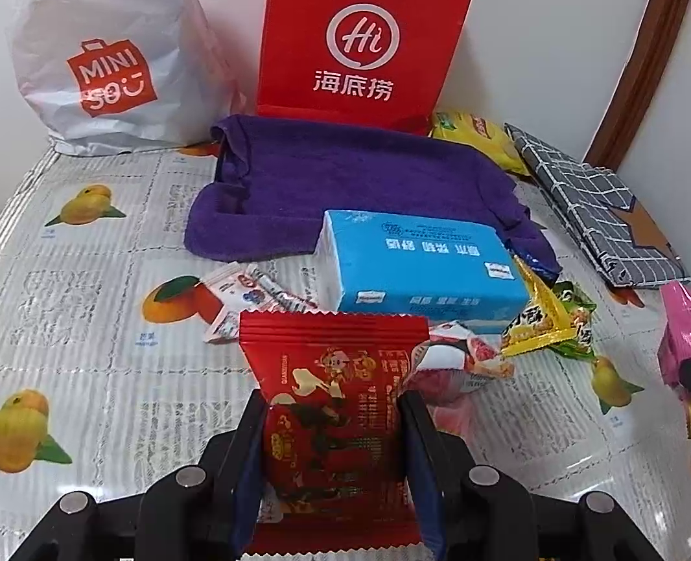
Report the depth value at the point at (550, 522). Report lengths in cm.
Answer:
6.1
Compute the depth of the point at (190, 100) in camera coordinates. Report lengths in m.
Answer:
0.392
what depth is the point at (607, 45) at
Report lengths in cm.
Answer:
53.4
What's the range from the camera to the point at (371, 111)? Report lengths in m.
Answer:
0.470
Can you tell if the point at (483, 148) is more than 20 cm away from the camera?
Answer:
Yes
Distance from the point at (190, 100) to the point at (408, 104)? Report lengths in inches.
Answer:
10.4
